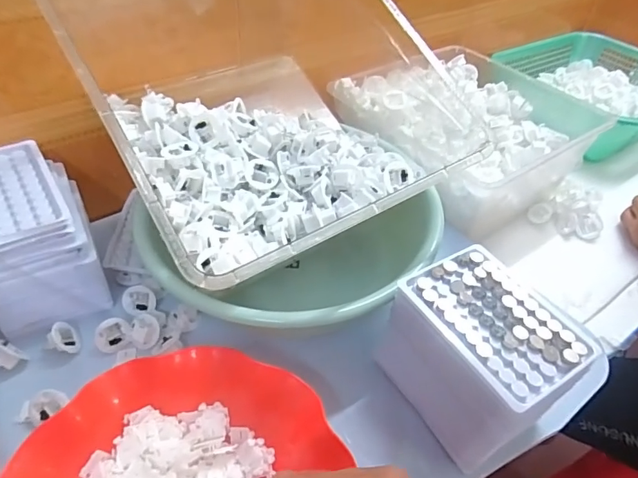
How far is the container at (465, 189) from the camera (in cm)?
69.4
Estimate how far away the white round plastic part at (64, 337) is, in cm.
44.3
